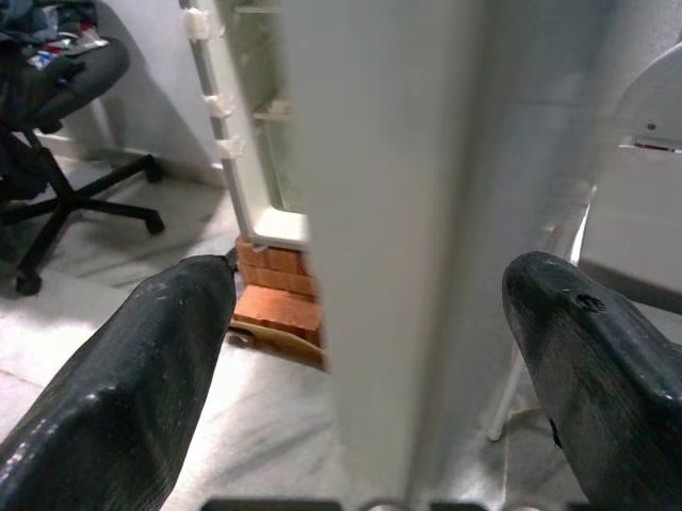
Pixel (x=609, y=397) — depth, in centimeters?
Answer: 6.4 cm
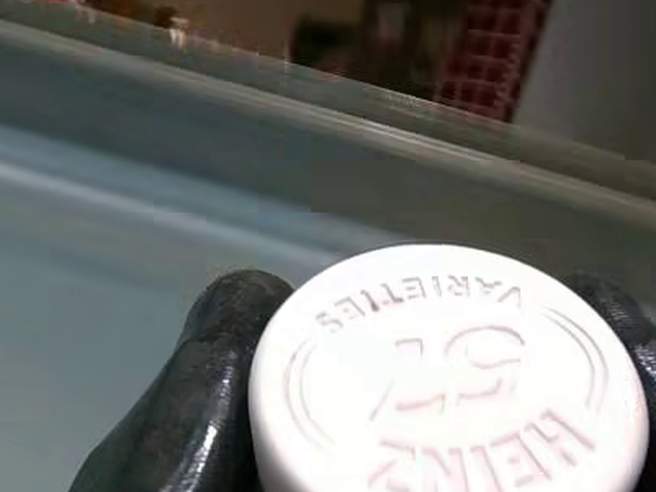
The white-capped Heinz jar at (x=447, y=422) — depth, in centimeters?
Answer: 5.9 cm
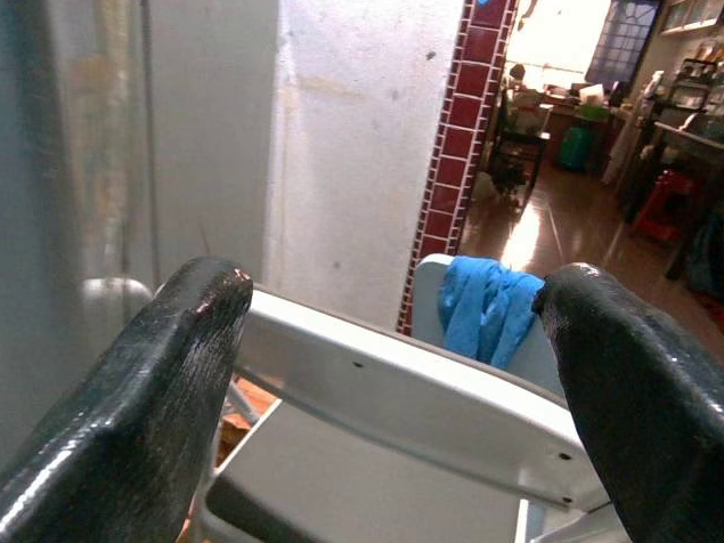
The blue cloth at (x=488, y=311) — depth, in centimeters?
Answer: 65.4 cm
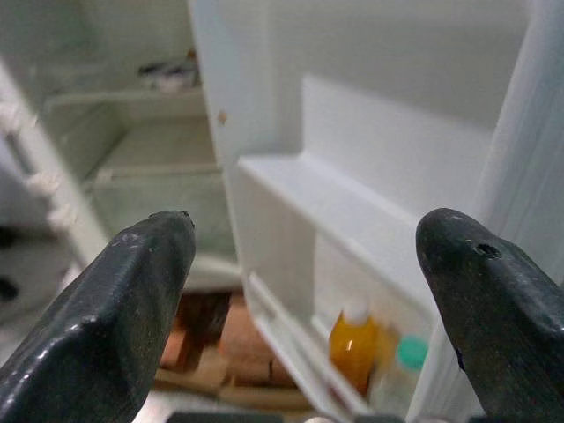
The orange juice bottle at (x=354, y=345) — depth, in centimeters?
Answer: 40.3 cm
